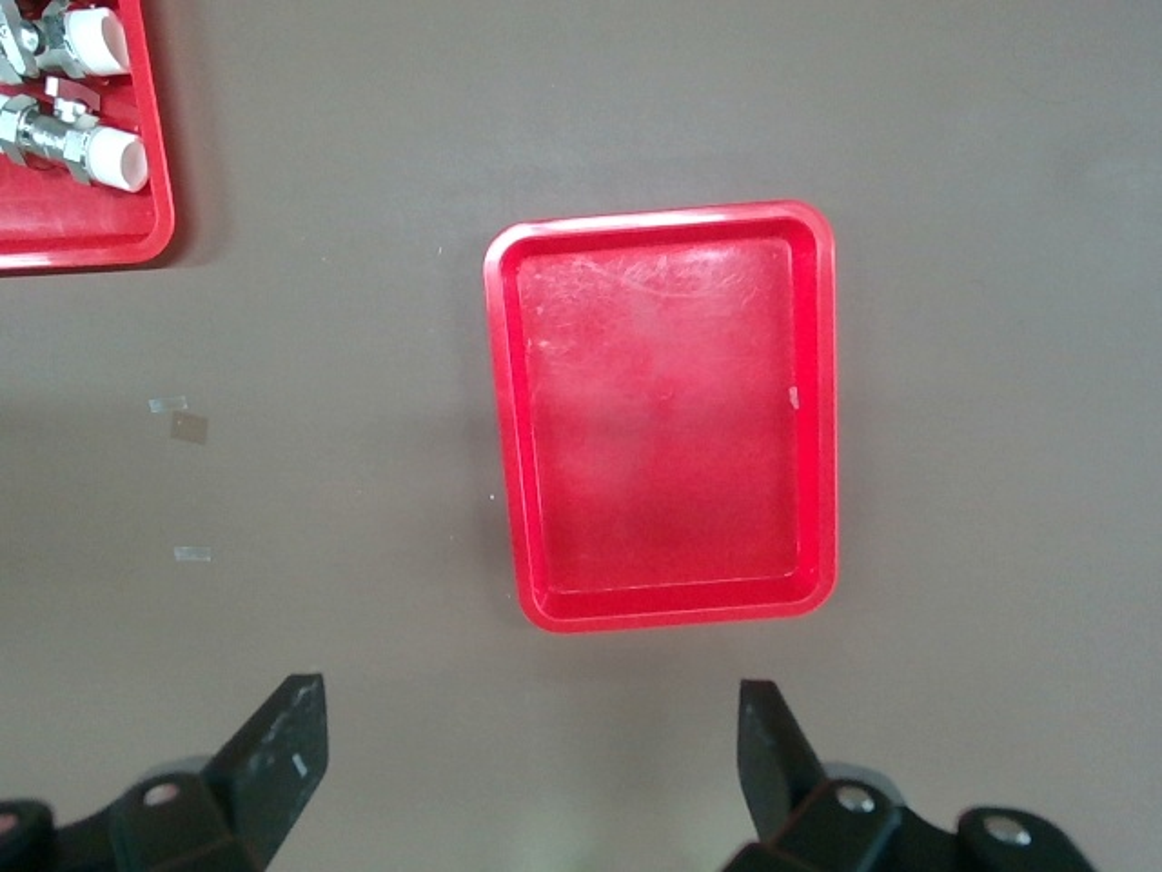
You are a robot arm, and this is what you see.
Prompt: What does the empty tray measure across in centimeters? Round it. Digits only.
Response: 27

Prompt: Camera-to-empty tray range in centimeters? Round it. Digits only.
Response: 58

